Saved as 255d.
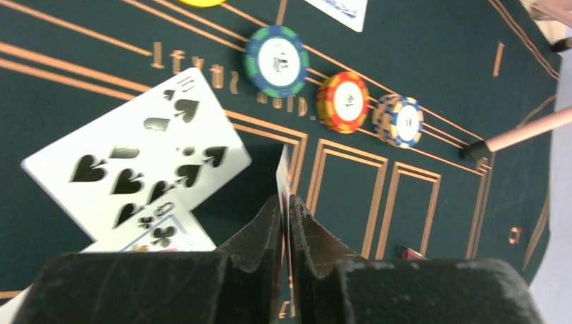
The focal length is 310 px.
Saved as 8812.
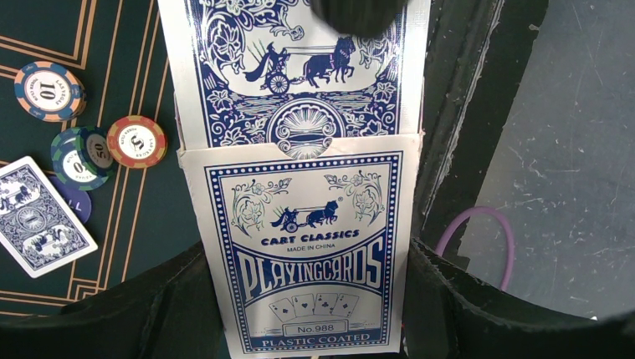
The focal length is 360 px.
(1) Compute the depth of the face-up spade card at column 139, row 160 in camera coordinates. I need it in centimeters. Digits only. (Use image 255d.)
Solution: 15.0
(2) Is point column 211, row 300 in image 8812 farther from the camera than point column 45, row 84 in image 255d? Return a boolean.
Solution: False
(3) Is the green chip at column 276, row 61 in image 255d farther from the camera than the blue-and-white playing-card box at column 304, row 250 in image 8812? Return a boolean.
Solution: True
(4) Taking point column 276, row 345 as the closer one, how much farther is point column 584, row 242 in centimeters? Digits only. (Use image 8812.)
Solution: 27.0
